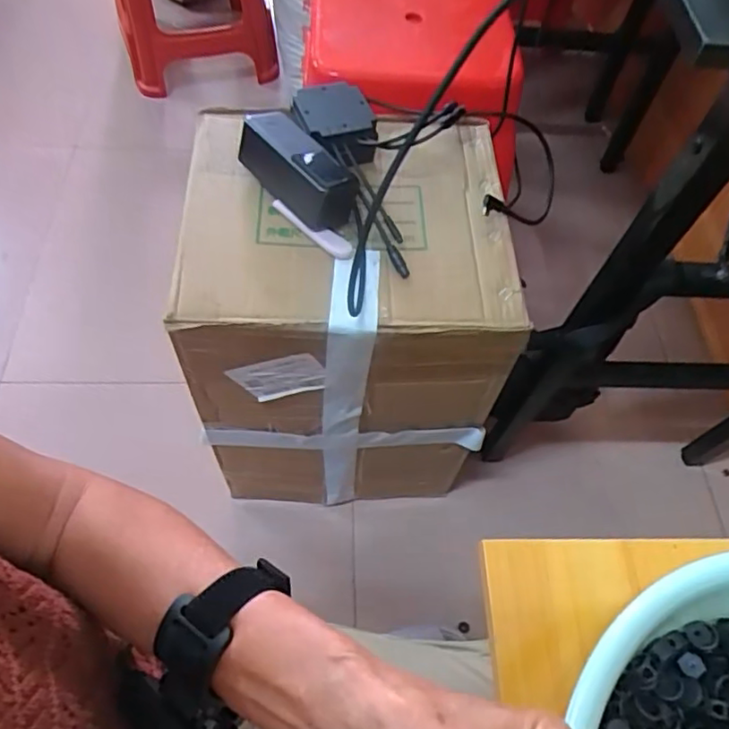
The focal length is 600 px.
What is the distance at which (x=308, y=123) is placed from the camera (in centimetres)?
64.9

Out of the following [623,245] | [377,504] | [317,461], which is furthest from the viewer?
[377,504]

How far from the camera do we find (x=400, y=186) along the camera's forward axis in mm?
658

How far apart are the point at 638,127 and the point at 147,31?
3.867 feet

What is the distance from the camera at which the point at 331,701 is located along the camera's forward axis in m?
0.23

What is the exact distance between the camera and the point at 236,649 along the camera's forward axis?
0.26 meters

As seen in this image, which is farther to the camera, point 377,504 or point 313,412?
point 377,504

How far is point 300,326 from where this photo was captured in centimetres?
55.3

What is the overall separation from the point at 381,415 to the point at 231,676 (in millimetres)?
465

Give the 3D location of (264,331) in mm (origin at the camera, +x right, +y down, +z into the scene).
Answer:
(-93, -30, 559)

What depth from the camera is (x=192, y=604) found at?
0.28 m

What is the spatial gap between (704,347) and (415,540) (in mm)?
613

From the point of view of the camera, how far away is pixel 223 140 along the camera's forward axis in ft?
2.26

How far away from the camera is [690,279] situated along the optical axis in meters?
0.57

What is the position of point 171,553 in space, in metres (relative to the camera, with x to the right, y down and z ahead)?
(-0.096, 0.094, 0.300)

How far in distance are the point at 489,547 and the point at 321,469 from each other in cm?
43.5

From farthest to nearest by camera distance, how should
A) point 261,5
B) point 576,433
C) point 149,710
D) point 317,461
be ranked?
point 261,5 → point 576,433 → point 317,461 → point 149,710

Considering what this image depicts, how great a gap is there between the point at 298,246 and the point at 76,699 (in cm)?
42.9

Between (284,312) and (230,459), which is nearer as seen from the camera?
(284,312)

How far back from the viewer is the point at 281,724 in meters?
0.25

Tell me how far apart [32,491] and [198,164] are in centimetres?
44.4

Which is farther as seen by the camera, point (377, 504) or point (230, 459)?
point (377, 504)

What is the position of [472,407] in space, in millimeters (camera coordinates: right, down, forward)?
(128, 51, 712)
